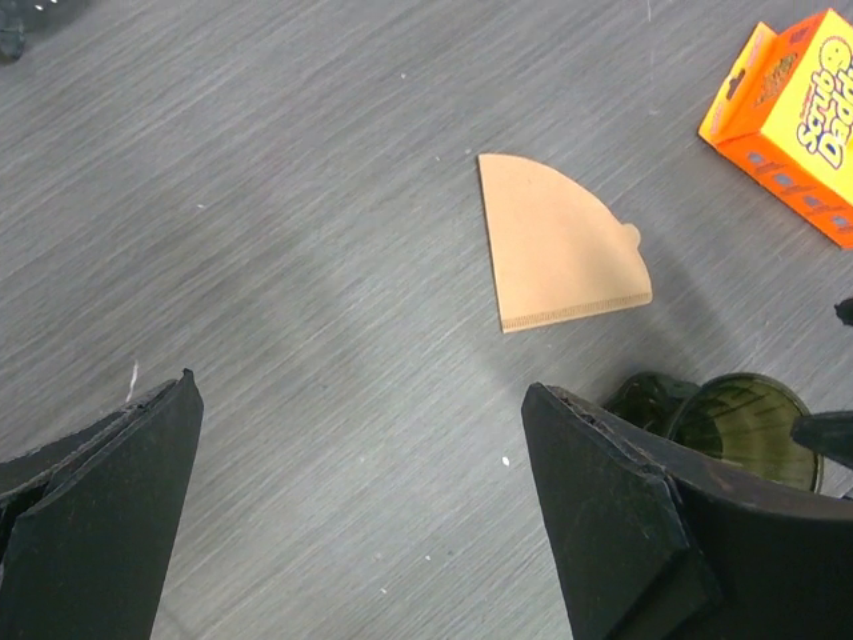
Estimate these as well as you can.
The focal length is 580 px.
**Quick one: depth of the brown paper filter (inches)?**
15.5

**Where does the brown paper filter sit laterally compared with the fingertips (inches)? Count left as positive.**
-5.4

